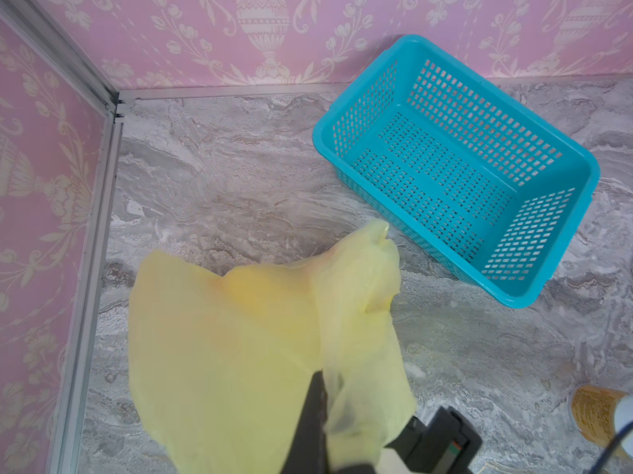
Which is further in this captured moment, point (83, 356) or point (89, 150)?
point (89, 150)

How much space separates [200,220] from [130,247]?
11.1 cm

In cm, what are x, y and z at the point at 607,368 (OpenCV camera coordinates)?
(44.6, 18.8, 39.0)

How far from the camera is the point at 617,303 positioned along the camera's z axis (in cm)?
41.5

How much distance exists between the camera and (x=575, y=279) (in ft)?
1.394

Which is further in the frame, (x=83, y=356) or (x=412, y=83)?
(x=412, y=83)

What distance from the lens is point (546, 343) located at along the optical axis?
0.399 metres

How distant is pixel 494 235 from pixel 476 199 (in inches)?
2.57

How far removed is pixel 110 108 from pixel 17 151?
18.4cm

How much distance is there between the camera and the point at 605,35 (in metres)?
0.469

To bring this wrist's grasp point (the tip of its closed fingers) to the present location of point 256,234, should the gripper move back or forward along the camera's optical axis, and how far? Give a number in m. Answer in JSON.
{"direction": "forward", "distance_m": 0.346}

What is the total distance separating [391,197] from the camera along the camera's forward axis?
1.497 ft

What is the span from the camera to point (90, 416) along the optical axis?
373 mm

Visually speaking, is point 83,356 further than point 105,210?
No

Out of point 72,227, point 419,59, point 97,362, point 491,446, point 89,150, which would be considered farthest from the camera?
point 89,150

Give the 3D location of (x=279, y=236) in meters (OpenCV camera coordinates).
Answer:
(-0.060, -0.001, 0.440)

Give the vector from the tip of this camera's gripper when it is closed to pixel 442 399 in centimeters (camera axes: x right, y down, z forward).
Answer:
(17.8, 17.0, 28.5)

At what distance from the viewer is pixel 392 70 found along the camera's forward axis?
1.413 feet

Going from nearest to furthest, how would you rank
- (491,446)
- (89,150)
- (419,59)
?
(491,446)
(419,59)
(89,150)

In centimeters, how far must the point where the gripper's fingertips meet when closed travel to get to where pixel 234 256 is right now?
36.2

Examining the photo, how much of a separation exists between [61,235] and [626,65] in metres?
1.130

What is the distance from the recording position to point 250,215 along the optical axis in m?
0.448

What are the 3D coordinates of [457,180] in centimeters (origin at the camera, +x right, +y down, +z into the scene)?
(25.4, -9.6, 46.9)

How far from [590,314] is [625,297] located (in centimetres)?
7.3

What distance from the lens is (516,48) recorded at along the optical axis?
489mm

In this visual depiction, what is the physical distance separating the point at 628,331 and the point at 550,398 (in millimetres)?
174

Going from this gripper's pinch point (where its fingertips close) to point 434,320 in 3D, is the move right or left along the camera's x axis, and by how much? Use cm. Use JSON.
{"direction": "right", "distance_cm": 18.1}
